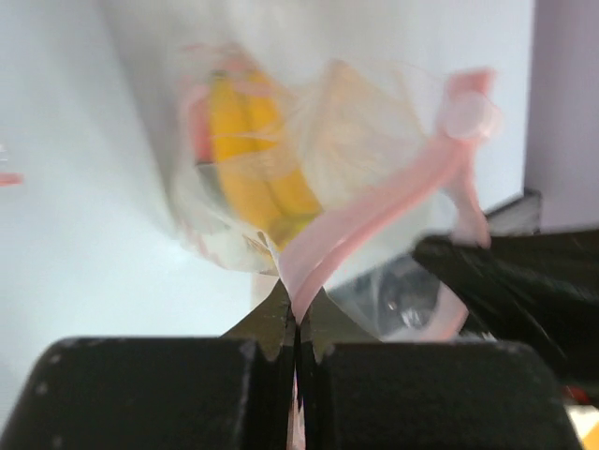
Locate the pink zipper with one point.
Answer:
(360, 220)

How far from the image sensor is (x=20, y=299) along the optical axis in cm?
30.4

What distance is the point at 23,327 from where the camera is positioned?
0.31 metres

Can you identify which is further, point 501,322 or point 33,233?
point 33,233

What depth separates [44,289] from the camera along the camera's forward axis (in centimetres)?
31.0

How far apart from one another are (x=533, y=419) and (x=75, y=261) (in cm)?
35.4

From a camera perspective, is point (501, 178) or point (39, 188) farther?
point (501, 178)

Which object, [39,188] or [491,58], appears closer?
[39,188]

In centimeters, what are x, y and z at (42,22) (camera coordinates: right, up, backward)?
(-17.6, 13.7, -25.5)

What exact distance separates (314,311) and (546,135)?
0.73 metres

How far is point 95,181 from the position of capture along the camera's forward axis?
30.3 centimetres

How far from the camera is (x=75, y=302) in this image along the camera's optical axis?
0.33 m

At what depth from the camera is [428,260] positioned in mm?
169

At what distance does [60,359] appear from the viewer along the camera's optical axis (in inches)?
1.35

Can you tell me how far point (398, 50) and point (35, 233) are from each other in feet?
1.42

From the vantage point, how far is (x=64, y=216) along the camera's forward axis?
29.9 cm

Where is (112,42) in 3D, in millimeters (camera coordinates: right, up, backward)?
(-140, 135, -279)

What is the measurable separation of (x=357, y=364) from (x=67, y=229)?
334mm
